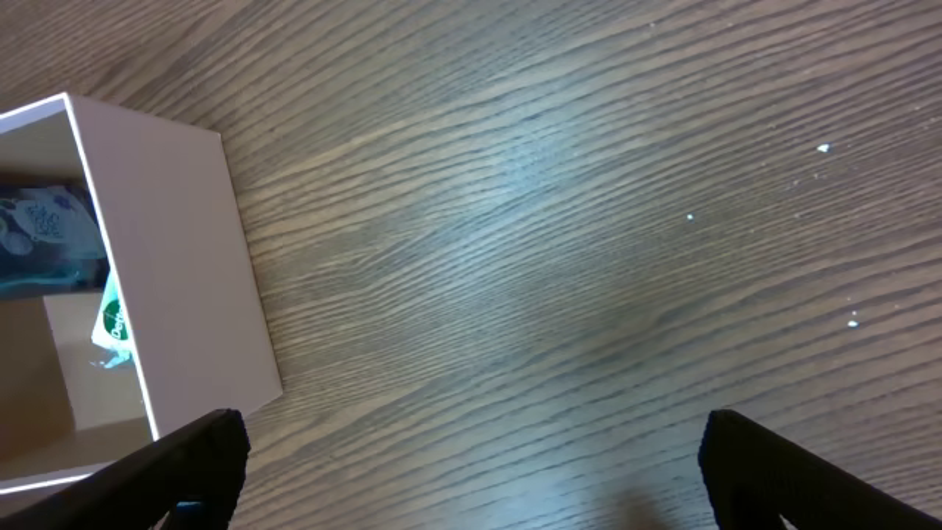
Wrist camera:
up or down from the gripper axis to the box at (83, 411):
Down.
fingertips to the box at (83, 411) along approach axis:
8.3 in.
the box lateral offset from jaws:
Left by 11.7 in.
